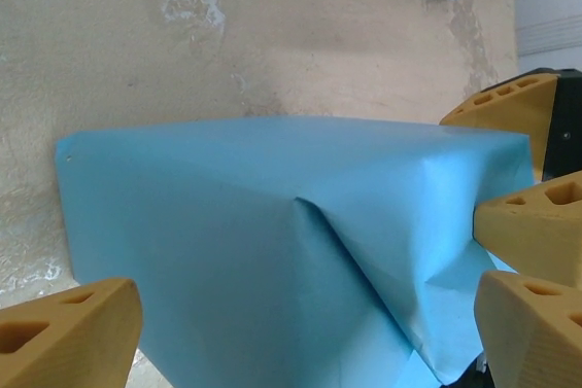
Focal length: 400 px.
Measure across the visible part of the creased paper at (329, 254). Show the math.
True size ≈ 17.5 cm
Edge pixels: (70, 254), (488, 254)
Apparent size = 488 − 70 = 418 px
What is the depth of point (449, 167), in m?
0.124
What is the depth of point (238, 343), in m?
0.102
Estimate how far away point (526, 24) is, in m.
0.692
